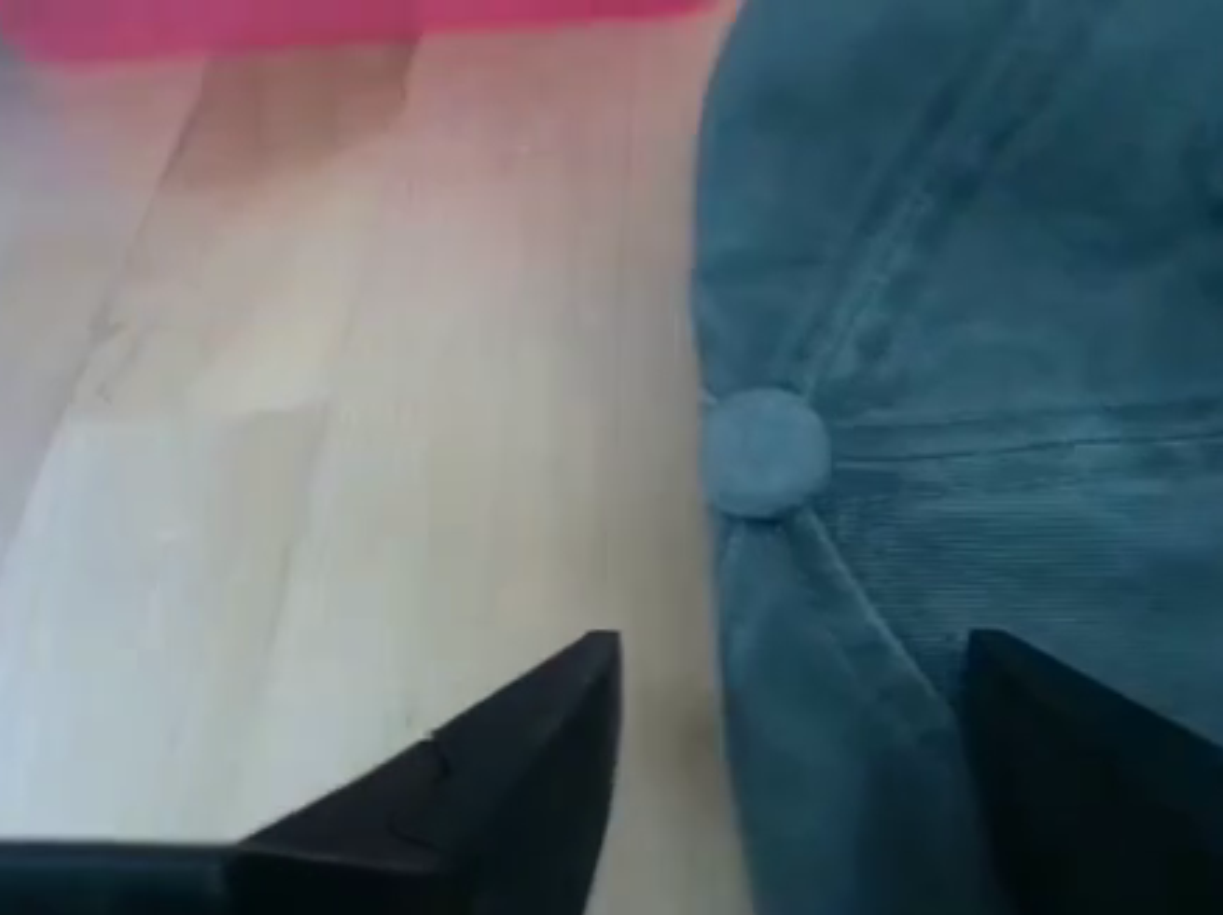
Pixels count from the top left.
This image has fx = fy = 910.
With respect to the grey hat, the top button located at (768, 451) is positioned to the left in the frame.
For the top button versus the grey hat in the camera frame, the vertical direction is down.
